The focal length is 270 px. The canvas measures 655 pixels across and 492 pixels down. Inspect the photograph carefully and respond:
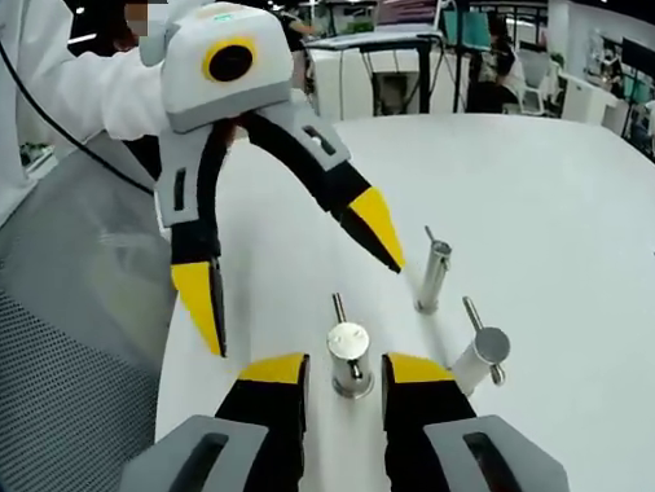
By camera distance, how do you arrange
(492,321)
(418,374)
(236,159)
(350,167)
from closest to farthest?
(418,374)
(350,167)
(492,321)
(236,159)

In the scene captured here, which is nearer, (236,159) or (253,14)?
(253,14)

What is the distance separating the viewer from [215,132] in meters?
0.145

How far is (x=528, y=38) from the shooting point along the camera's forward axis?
2684 mm

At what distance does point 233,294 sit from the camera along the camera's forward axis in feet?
0.742

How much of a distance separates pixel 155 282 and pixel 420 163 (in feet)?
1.167

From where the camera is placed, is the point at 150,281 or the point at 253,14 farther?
the point at 150,281

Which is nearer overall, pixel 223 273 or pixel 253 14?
pixel 253 14

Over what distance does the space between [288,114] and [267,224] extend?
6.05 inches

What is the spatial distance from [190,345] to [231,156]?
352mm

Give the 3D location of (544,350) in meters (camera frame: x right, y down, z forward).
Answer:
(0.162, 0.081, 0.148)

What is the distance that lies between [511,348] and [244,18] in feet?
0.856

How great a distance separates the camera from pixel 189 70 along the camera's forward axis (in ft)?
0.326

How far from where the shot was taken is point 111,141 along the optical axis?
219mm

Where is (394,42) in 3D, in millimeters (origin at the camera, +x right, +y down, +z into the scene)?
(135, -414, 434)

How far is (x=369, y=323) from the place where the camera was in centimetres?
19.4

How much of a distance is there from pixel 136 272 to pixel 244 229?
12.6 centimetres

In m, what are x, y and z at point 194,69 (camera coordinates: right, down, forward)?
(-0.064, -0.083, 0.100)

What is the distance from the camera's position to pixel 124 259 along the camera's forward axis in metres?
0.212

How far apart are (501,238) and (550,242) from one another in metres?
0.064

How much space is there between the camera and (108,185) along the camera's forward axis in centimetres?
21.1

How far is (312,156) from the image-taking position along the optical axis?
151 mm

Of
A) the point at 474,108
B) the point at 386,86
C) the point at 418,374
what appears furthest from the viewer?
the point at 386,86
